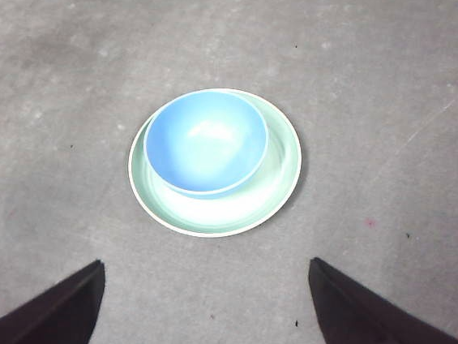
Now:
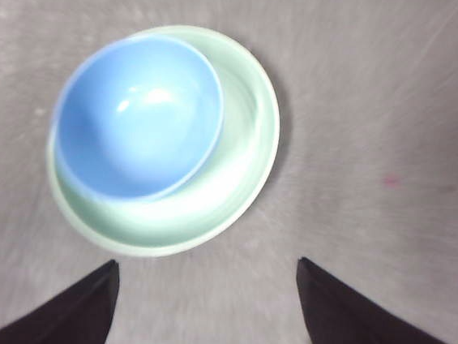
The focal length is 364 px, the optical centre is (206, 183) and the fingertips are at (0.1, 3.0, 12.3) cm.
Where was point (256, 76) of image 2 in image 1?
[289, 134]
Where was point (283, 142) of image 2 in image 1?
[299, 183]
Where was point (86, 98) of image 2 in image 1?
[169, 122]
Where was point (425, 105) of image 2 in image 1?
[400, 178]
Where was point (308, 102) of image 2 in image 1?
[320, 160]
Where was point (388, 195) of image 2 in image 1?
[366, 231]
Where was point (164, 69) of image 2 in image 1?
[226, 115]
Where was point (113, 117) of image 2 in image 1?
[184, 138]
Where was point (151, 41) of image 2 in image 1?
[223, 95]
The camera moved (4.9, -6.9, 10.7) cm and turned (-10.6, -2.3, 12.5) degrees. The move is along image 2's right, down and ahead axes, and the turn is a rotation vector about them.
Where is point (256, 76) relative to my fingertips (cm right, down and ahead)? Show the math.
Match in image 1: (289, 134)
Lens distortion: small
Corrected for the turn = (289, 134) rotated by (10.6, 2.3, -12.5) degrees = (288, 43)
Disparity in y = 43 - 76 = -33 px
Pixels from centre = 43 - 183 = -140 px
Depth = (focal length × move down - pixels from centre × move ahead) / disparity = (364 × (-6.9) - (-140) × 10.7) / (-33) = (-2511.6 - (-1498)) / (-33) = -1013.6 / (-33) = 30.7 cm
Right of the camera = (x - centre x) × depth / focal length = (256 - 206) × 30.7 / 364 = 4.2 cm
Down from the camera = (y - centre y) × depth / focal length = (76 - 183) × 30.7 / 364 = -9.0 cm
From the fingertips = (right, down, depth) - fingertips = (4.2, -9.0, 30.7) - (0.1, 3.0, 12.3) = (4.1, -12.0, 18.4) cm
Between the fingers? no
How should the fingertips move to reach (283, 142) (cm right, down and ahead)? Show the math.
Match in image 1: (299, 183)
Lens distortion: small
Corrected for the turn = (299, 183) rotated by (10.6, 2.3, -12.5) degrees = (307, 92)
Disparity in y = 92 - 142 = -50 px
Pixels from centre = 92 - 183 = -91 px
Depth = (focal length × move down - pixels from centre × move ahead) / disparity = (364 × (-6.9) - (-91) × 10.7) / (-50) = (-2511.6 - (-973.7)) / (-50) = -1537.9 / (-50) = 30.8 cm
Right of the camera = (x - centre x) × depth / focal length = (283 - 206) × 30.8 / 364 = 6.5 cm
Down from the camera = (y - centre y) × depth / focal length = (142 - 183) × 30.8 / 364 = -3.5 cm
From the fingertips = (right, down, depth) - fingertips = (6.5, -3.5, 30.8) - (0.1, 3.0, 12.3) = (6.4, -6.5, 18.5) cm
Between the fingers? no
